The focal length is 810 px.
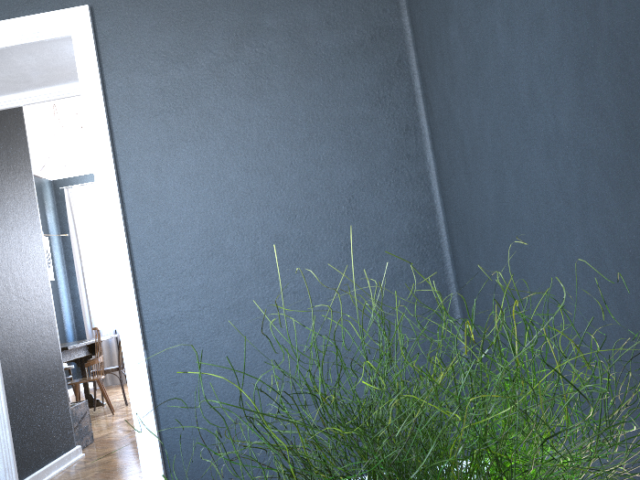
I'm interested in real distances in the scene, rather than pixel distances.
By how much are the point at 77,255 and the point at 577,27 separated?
1042 cm

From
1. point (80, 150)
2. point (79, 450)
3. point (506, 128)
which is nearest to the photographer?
point (506, 128)

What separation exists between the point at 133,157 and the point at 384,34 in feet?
3.97

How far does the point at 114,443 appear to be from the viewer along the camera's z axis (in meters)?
5.91

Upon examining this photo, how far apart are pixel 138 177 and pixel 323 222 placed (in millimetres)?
826

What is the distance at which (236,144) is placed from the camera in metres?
3.51

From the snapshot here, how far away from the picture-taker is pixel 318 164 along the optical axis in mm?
3493

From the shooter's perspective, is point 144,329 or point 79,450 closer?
point 144,329

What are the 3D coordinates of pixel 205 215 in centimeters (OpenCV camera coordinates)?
(-50, -11, 350)

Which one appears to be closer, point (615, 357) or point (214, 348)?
point (615, 357)

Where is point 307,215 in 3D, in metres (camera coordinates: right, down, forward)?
(-0.05, -0.11, 3.48)

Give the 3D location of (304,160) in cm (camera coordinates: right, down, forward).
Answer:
(-7, -34, 349)

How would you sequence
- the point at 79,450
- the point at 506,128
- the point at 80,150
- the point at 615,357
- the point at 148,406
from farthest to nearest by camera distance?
the point at 80,150 > the point at 79,450 > the point at 148,406 > the point at 506,128 > the point at 615,357

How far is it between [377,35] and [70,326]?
8.65 meters

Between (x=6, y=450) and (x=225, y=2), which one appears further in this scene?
(x=6, y=450)

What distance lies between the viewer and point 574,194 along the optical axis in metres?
1.56

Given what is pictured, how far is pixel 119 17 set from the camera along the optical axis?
11.6 ft

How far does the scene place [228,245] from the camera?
349cm

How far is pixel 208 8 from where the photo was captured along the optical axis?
11.6 ft

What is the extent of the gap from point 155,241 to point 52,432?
2341mm

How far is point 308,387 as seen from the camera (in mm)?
592

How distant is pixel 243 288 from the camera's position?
11.4 ft

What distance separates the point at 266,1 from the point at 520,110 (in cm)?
195
